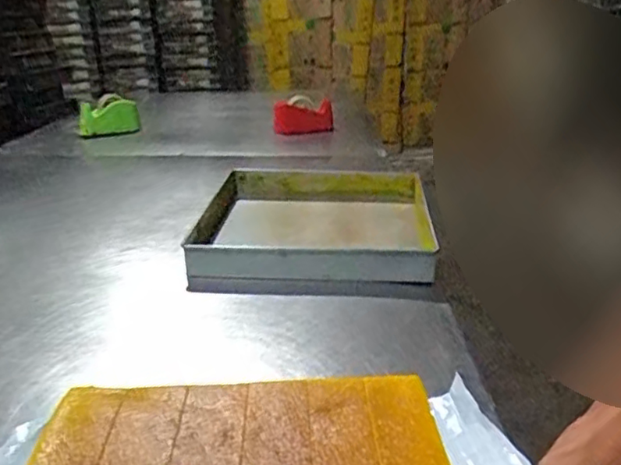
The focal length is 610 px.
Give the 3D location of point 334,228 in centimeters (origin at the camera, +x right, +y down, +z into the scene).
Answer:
(5.3, -0.8, 134.3)

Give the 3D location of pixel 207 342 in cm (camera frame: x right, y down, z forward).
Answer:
(-15.4, 16.6, 91.0)

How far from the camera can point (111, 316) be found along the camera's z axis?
3.230 ft

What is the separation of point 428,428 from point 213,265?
0.508 meters

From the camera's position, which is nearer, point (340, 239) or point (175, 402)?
point (175, 402)

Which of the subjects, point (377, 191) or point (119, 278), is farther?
point (377, 191)

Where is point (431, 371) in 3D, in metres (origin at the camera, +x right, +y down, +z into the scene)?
(0.162, 0.187, 0.812)

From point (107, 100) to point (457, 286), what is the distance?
5.356 ft

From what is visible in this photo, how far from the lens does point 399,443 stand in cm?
64.2

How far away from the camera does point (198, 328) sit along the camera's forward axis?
0.941 m

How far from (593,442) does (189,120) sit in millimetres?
1921

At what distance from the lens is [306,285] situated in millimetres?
1032

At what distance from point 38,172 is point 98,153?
0.835ft

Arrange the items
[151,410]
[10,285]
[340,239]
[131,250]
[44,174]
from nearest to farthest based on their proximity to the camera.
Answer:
[151,410] → [10,285] → [131,250] → [340,239] → [44,174]

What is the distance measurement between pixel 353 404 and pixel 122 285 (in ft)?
1.752

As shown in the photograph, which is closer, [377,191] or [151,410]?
[151,410]

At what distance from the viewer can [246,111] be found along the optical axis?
2.397 meters

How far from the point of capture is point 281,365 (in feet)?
2.764

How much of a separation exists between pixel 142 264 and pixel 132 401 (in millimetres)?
467

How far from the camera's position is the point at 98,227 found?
4.154 ft

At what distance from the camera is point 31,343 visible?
2.925ft

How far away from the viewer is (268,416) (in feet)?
2.249

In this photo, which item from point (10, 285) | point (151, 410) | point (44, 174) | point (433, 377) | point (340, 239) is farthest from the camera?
point (44, 174)
